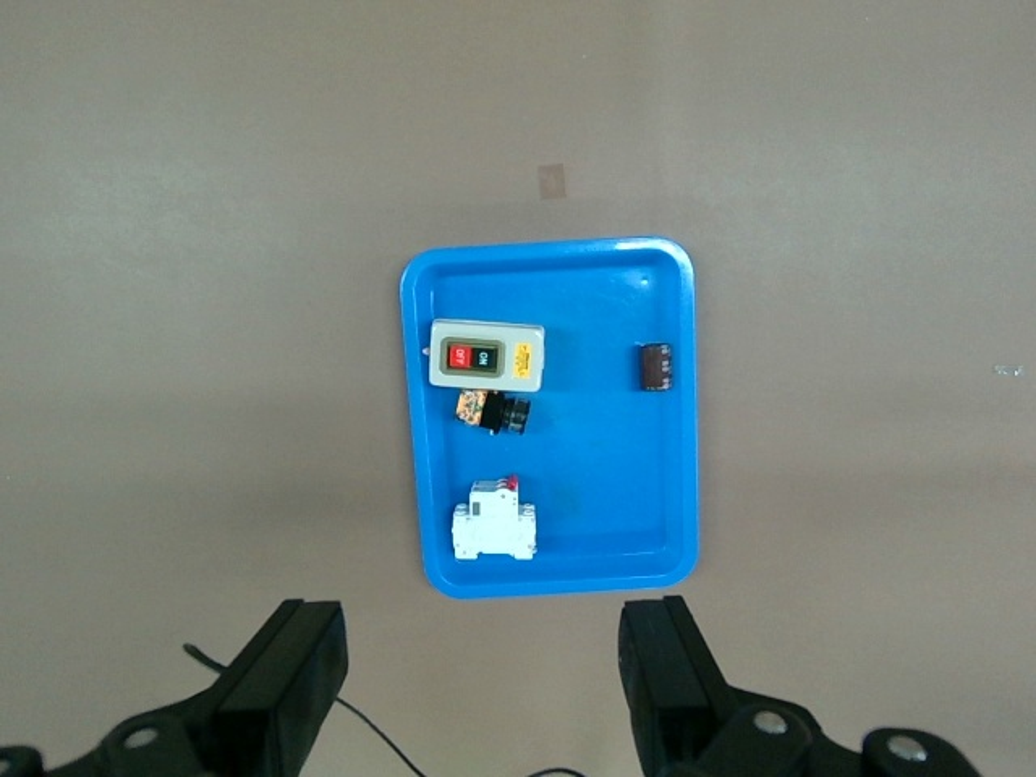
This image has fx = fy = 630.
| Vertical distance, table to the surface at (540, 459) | 0 cm |
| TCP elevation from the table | 45 cm |
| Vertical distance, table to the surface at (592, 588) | 3 cm |
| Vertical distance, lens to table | 60 cm |
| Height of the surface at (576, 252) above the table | 2 cm |
